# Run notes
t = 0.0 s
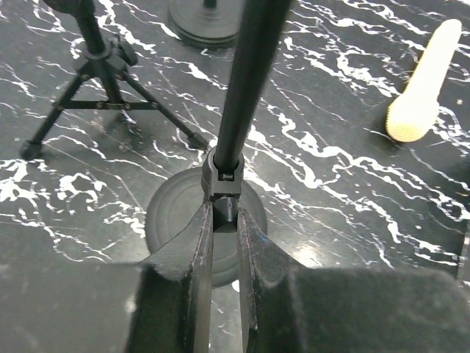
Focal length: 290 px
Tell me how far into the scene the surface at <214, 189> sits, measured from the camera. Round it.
13 centimeters
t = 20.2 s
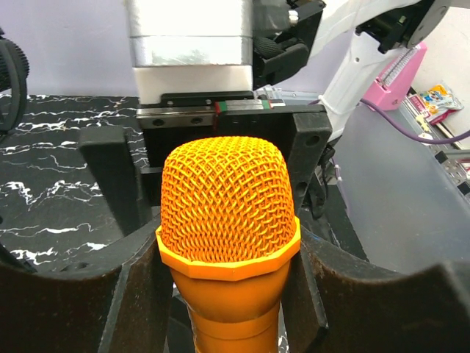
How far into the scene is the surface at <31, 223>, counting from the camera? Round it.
49 centimeters
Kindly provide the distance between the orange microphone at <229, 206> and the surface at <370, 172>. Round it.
75 centimeters
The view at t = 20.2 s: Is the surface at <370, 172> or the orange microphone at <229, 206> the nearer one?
the orange microphone at <229, 206>
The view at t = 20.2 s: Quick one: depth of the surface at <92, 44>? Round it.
62 centimeters
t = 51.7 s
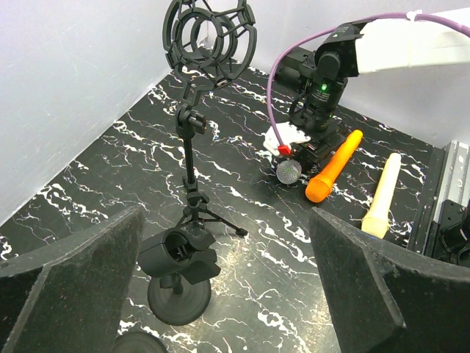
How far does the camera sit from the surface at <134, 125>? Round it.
70 centimeters
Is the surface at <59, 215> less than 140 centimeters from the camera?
yes
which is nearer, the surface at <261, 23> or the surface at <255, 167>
the surface at <255, 167>
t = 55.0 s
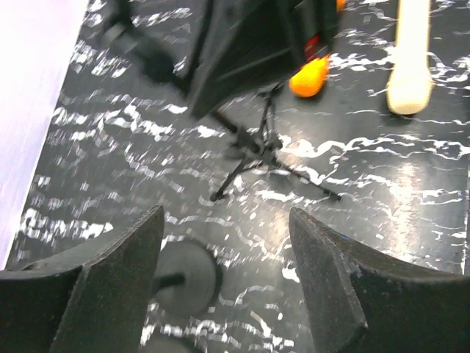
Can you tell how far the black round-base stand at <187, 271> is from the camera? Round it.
41 centimeters
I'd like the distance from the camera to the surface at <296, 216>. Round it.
13 centimeters
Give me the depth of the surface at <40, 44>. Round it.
55 centimeters
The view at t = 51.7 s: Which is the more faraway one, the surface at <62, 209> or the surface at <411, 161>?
the surface at <411, 161>
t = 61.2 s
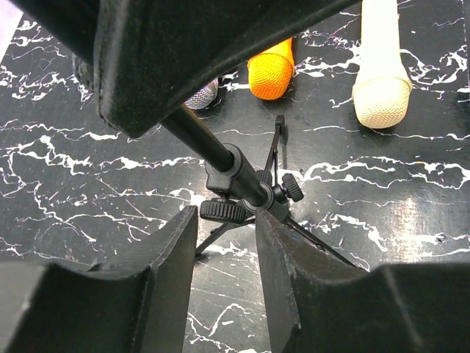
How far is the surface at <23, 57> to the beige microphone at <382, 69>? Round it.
58 centimeters
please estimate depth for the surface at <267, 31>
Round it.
7 centimeters
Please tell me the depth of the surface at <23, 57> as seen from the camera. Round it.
51 centimeters
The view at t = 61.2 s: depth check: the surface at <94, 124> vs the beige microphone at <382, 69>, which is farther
the surface at <94, 124>
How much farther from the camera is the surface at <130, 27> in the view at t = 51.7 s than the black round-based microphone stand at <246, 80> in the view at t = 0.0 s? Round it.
54 centimeters
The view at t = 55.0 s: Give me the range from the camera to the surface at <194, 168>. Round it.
46 centimeters
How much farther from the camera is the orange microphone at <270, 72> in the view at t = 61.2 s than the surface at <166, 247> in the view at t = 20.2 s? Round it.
20 centimeters
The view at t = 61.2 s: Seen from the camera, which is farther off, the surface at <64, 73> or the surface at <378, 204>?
the surface at <64, 73>
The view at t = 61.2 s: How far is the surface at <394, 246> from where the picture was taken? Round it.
25 centimeters
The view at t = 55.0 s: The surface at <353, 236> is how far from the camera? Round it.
37 centimeters
